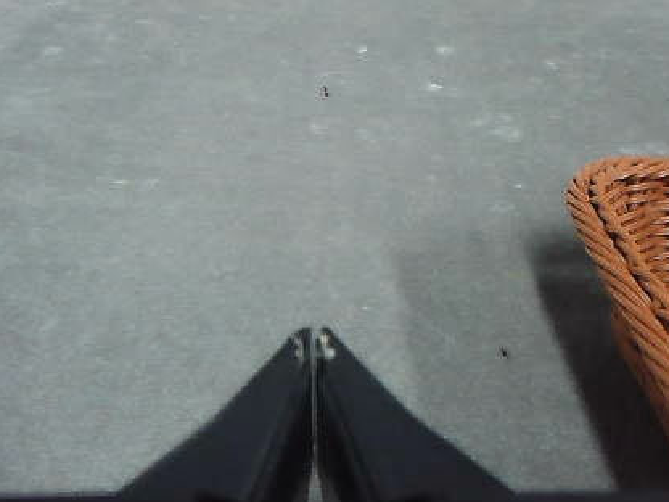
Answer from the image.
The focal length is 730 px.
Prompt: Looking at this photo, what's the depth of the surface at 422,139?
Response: From the lens, the surface at 422,139 is about 0.451m away.

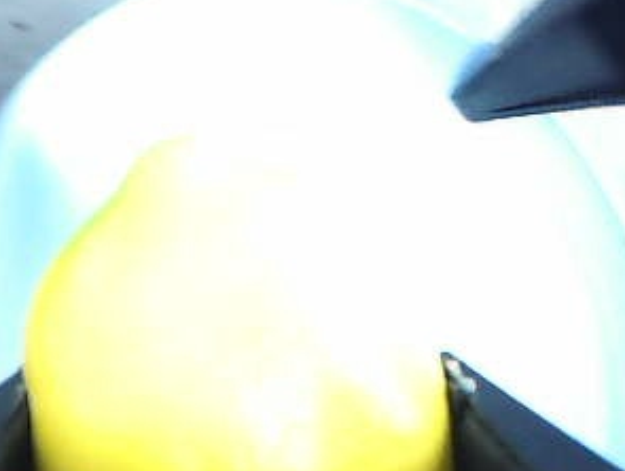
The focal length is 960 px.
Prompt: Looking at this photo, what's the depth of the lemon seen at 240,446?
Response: From the lens, the lemon seen at 240,446 is about 0.098m away.

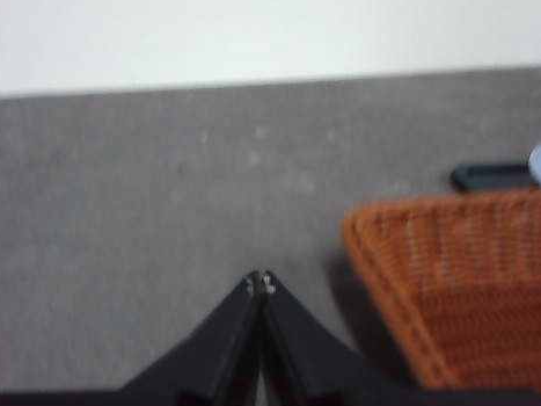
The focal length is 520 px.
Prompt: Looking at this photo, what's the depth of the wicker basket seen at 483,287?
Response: From the lens, the wicker basket seen at 483,287 is about 0.348m away.

